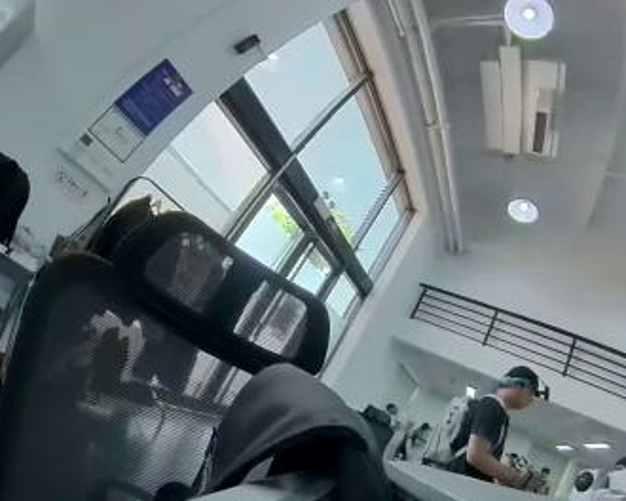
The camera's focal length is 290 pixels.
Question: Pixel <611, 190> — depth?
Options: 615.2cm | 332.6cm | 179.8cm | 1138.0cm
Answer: 332.6cm

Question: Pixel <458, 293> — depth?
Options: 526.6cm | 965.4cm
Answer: 526.6cm

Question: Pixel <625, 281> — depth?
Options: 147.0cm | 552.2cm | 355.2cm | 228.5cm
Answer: 355.2cm

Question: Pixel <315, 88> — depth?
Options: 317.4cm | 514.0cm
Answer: 317.4cm

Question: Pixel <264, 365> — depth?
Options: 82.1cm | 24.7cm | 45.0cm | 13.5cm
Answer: 45.0cm

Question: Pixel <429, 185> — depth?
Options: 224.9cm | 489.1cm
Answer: 489.1cm

